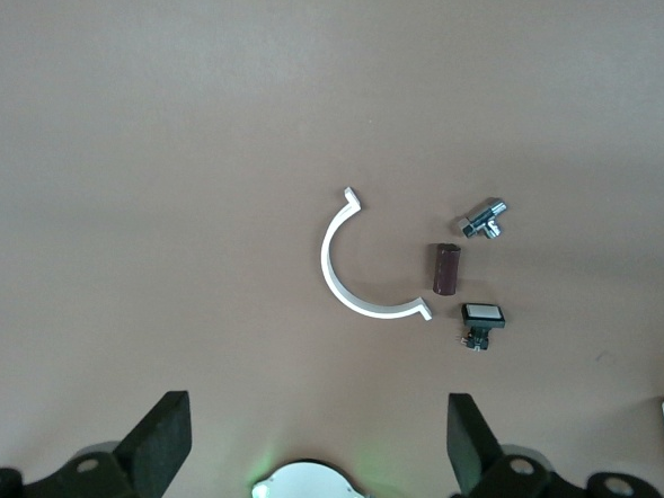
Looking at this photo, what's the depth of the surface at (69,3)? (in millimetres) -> The surface at (69,3) appears at a camera distance of 513mm.
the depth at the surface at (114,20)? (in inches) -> The z-distance from the camera to the surface at (114,20) is 20.2in.
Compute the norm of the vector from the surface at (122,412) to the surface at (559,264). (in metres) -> The surface at (122,412) and the surface at (559,264) sit about 0.691m from each other.
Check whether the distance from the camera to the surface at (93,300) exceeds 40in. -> no
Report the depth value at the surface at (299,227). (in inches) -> The camera sees the surface at (299,227) at a depth of 22.4in.
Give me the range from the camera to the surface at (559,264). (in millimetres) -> The estimated depth of the surface at (559,264) from the camera is 543mm.
